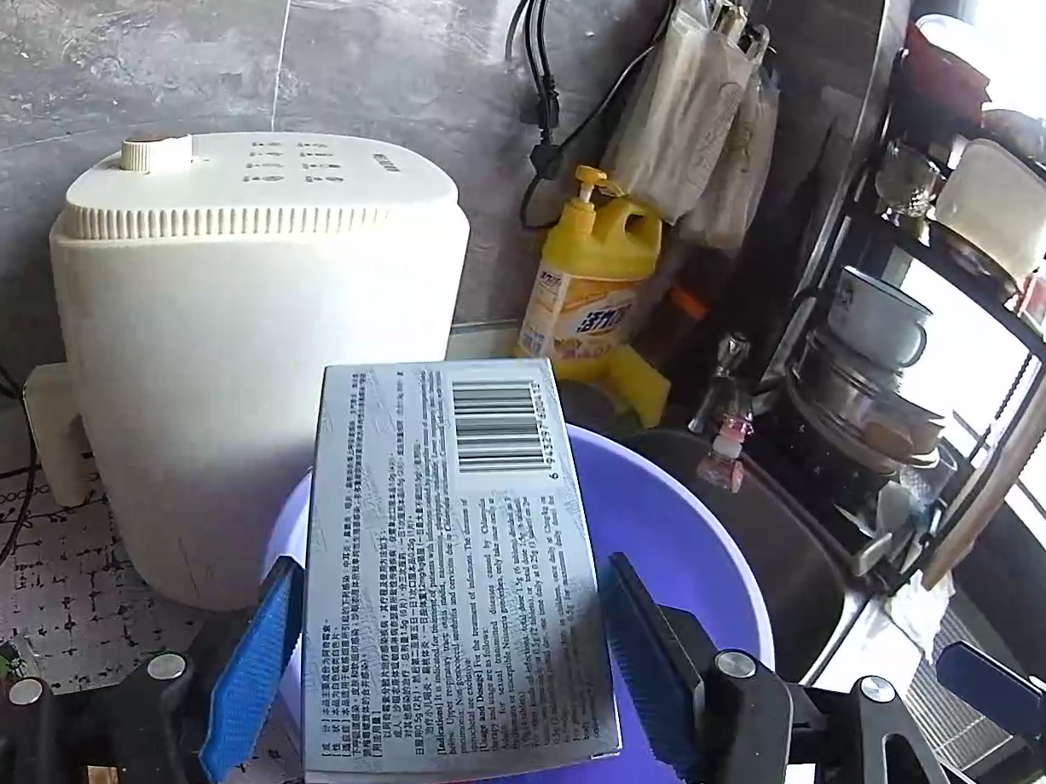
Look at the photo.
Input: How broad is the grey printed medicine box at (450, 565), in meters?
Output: about 0.060 meters
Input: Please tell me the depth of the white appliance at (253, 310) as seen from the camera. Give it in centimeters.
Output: about 18.0 centimeters
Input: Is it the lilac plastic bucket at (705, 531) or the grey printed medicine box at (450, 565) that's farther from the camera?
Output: the lilac plastic bucket
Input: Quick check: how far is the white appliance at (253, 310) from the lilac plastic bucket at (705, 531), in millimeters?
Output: about 210 millimeters
